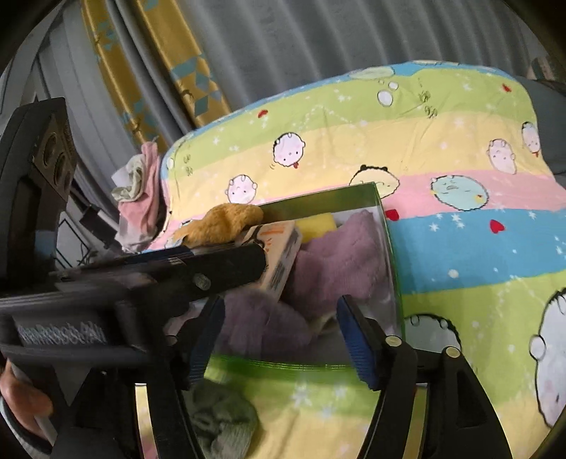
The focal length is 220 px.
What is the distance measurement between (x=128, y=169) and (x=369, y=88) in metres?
0.73

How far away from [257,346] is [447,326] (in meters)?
0.17

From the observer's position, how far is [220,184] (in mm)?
487

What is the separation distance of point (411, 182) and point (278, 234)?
27.0 centimetres

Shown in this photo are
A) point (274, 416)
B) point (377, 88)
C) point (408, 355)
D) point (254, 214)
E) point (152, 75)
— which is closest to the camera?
point (408, 355)

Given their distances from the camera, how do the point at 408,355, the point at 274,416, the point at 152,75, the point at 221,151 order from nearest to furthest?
the point at 408,355, the point at 274,416, the point at 221,151, the point at 152,75

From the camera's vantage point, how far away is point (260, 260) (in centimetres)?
9.5

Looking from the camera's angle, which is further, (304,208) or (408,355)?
(304,208)

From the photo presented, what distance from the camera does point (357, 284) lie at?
0.535 feet

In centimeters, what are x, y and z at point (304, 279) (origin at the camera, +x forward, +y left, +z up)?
(17.1, -1.9, -3.0)

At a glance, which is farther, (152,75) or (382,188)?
(152,75)

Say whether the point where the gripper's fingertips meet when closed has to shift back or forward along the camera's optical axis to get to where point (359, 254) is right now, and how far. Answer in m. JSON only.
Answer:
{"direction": "forward", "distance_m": 0.046}

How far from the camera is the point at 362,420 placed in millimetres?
122

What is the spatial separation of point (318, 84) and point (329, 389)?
21.48 inches

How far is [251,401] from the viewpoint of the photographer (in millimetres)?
167

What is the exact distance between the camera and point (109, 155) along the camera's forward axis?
95.1 cm

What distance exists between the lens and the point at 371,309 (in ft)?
0.53

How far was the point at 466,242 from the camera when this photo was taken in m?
0.19

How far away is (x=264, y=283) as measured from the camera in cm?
15.3

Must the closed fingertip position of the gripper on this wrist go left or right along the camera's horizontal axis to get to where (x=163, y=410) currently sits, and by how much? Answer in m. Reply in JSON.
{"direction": "left", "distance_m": 0.034}

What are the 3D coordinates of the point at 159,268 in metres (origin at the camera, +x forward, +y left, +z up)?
(0.062, 0.039, -0.008)

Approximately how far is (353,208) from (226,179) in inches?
12.82

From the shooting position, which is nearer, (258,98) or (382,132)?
(382,132)

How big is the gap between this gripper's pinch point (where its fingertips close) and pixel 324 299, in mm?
48

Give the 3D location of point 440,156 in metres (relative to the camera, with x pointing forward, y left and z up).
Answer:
(0.297, -0.290, 0.155)

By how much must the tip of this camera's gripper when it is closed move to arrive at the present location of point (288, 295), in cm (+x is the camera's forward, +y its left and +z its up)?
(4.1, -0.5, -0.6)

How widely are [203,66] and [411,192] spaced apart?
0.94 metres
